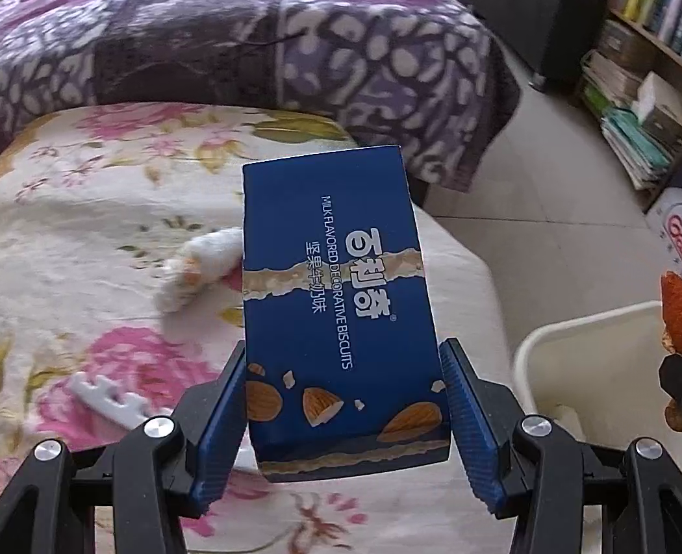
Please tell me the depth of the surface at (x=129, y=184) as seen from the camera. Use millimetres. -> 335 millimetres from the camera.
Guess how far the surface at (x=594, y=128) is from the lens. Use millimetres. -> About 979 millimetres from the camera.
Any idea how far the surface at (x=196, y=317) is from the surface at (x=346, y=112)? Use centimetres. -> 32.7 centimetres
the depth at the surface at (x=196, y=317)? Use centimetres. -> 27.7 centimetres.
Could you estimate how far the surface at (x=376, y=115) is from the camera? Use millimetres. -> The camera is 473 millimetres from the surface at (x=376, y=115).
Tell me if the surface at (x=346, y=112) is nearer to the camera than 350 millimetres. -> Nope
